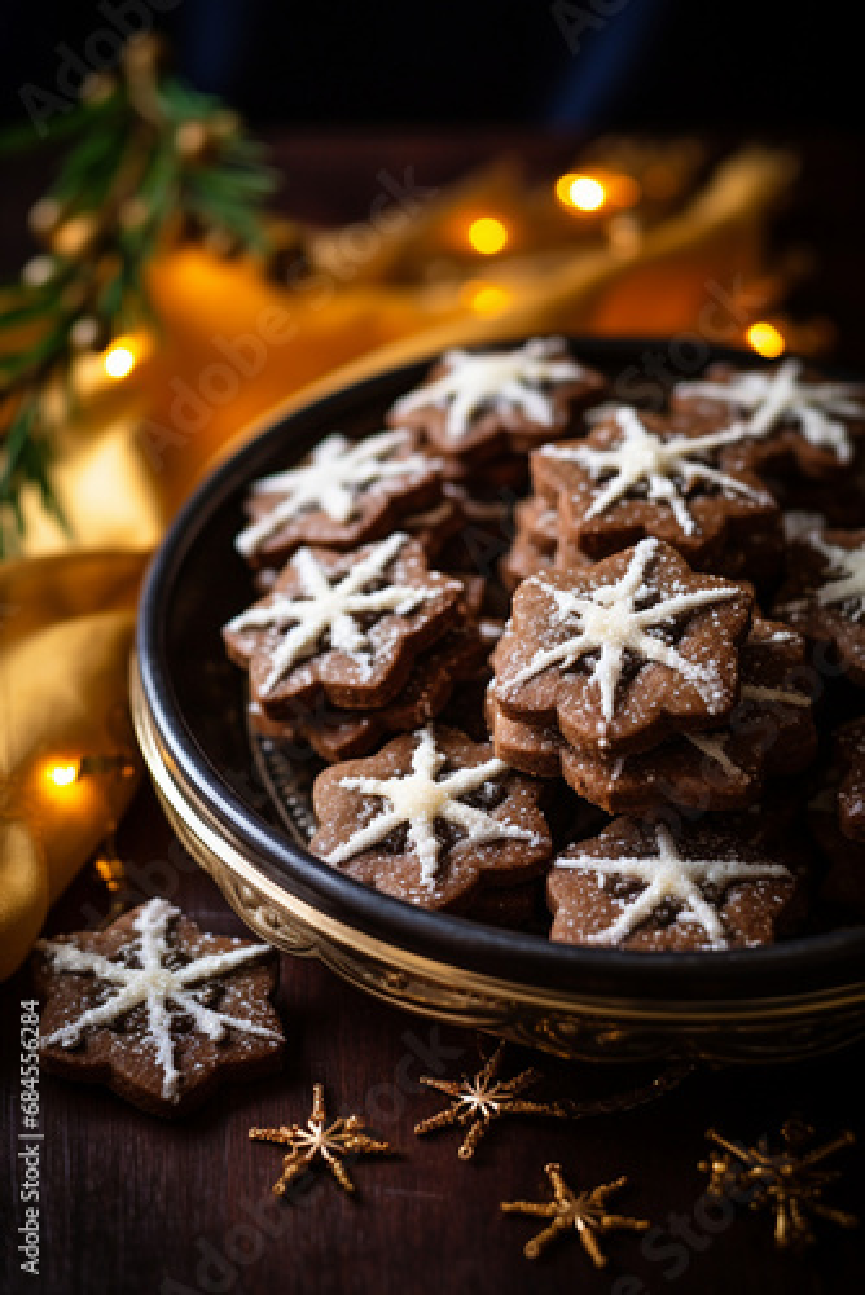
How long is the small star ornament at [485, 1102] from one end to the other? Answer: About 3.5 cm, I think.
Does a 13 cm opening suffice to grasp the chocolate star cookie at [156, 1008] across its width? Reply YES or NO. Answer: YES
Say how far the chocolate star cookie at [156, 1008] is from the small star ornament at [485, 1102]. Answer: Approximately 8.3 cm.
